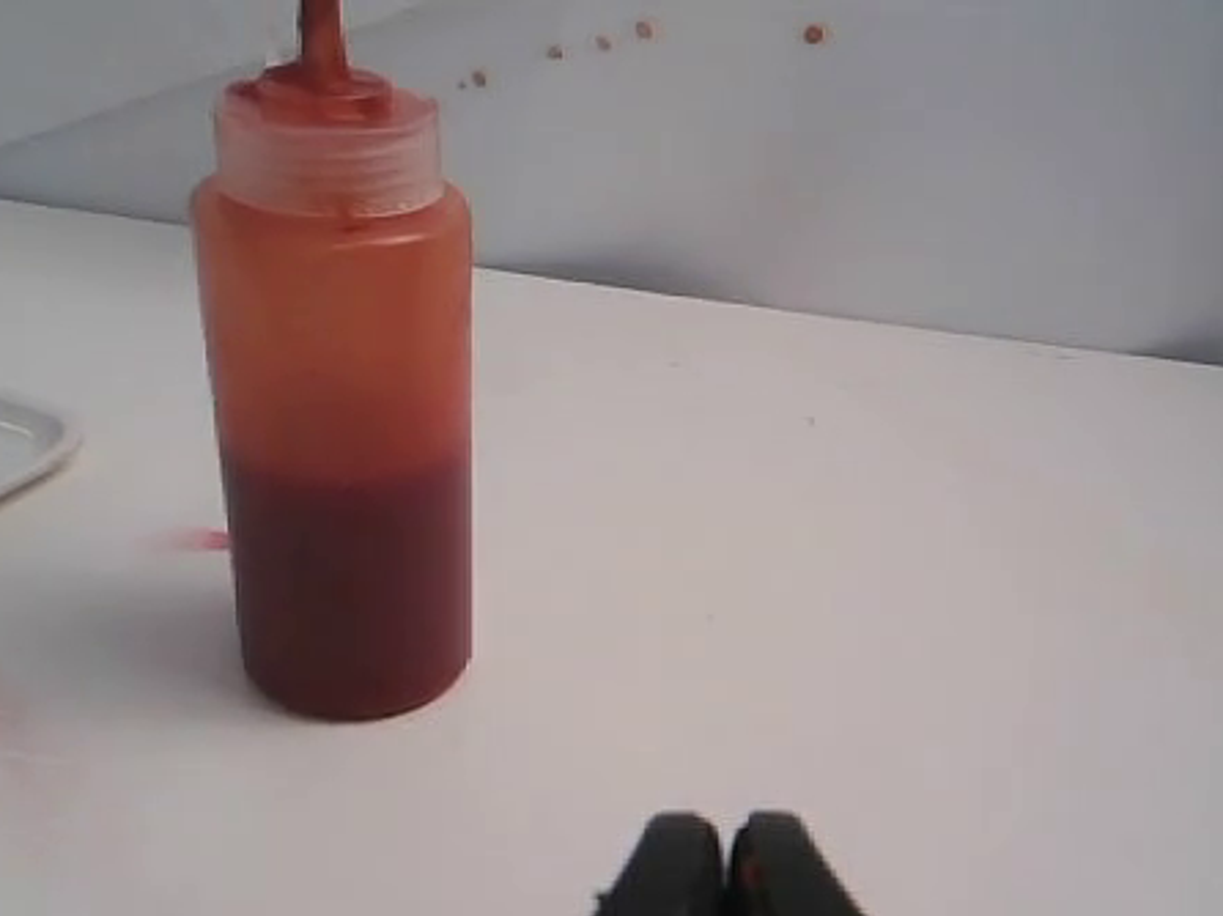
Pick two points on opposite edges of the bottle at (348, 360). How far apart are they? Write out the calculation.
Actual span: about 6.6 cm
Edges: (209, 360), (470, 360)
Span in pixels = 470 - 209 = 261 px
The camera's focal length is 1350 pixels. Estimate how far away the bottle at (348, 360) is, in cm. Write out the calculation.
Depth = focal length * actual span / span in pixels = 1350 * 6.6 / 261 = 34.1 cm
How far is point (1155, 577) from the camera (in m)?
0.523
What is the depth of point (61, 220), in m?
0.718
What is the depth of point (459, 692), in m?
0.420
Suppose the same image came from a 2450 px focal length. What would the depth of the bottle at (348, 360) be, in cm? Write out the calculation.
Depth = focal length * actual span / span in pixels = 2450 * 6.6 / 261 = 62.0 cm
